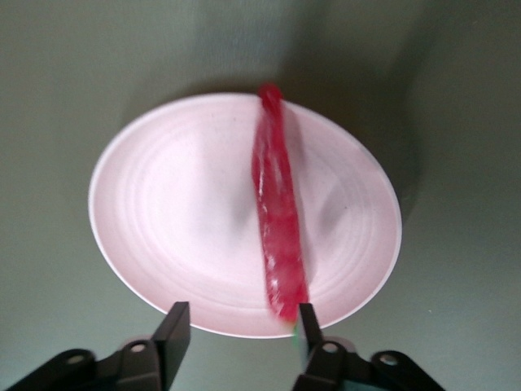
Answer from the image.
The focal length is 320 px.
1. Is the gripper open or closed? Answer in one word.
Open
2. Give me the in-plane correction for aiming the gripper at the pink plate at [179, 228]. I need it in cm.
5.0 to the left and 3.5 up
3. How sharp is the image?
It is slightly soft and blurry.
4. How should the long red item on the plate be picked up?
Gently, across its narrow middle.
